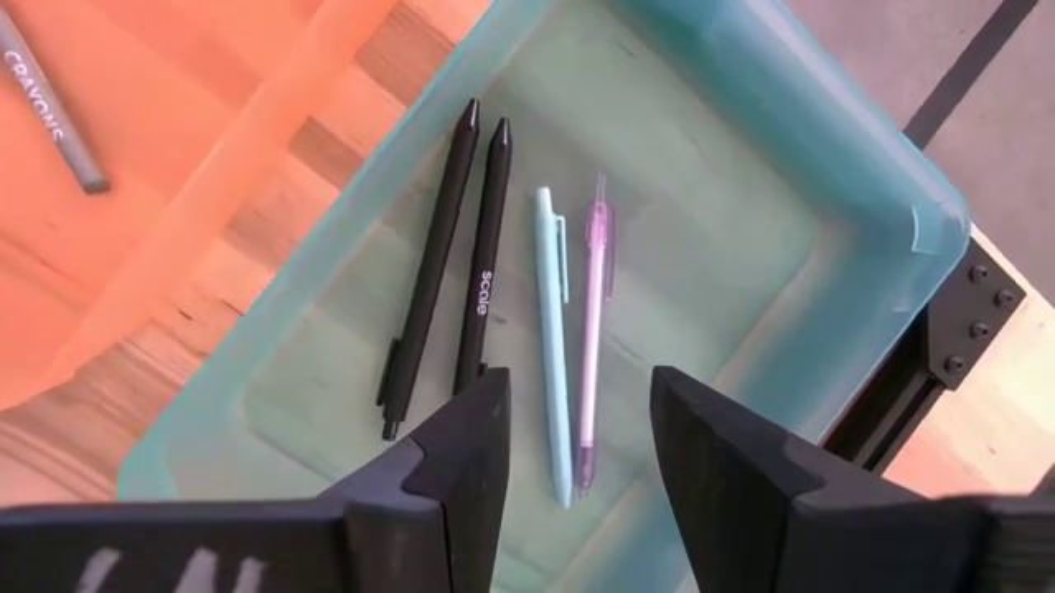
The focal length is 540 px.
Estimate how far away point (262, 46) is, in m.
0.207
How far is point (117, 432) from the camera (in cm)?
21.5
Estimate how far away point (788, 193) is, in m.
0.256
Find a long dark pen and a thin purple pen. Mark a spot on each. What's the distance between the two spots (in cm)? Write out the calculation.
Long dark pen: pixel (407, 345), depth ≈ 22.5 cm
Thin purple pen: pixel (602, 216), depth ≈ 23.4 cm
Difference across the image ≈ 10.0 cm
Depth difference = 23.4 - 22.5 = 0.9 cm
Distance = sqrt(difference across the image^2 + depth difference^2) = sqrt(10.0^2 + 0.9^2) = 10.0 cm
